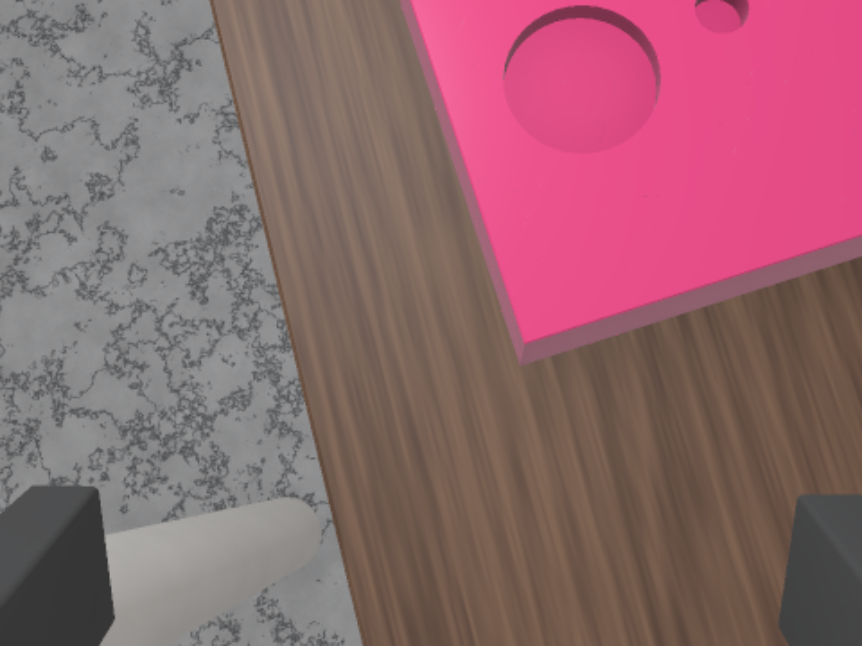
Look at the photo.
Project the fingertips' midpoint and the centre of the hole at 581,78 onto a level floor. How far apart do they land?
around 13.4 cm

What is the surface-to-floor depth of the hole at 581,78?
around 0.8 cm

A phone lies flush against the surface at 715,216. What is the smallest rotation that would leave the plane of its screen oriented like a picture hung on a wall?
around 90 degrees

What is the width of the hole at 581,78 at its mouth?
around 4.9 cm

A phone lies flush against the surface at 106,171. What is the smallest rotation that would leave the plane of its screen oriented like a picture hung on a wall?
around 90 degrees

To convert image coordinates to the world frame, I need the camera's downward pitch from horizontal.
around 80 degrees

